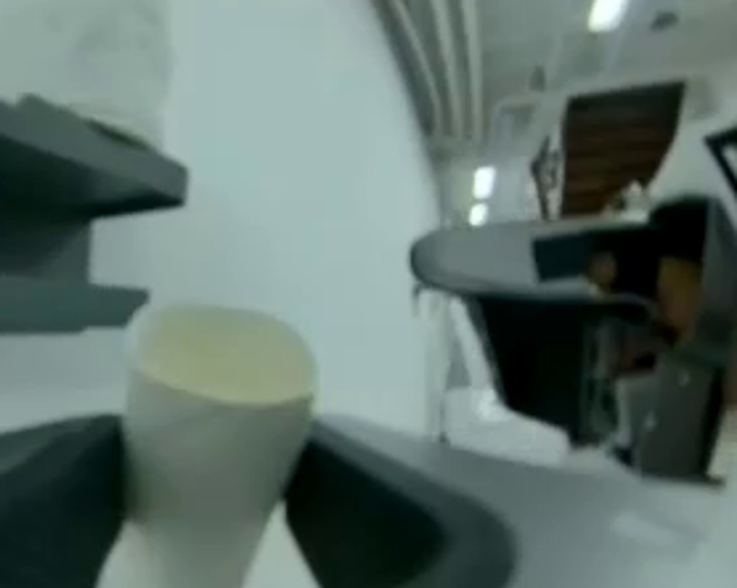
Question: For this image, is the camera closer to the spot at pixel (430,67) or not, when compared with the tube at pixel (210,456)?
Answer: No

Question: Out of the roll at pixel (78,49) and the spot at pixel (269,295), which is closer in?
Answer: roll at pixel (78,49)

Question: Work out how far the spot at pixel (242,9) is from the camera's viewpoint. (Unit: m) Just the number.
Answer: 0.438

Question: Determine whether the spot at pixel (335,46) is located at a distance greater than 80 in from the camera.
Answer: No

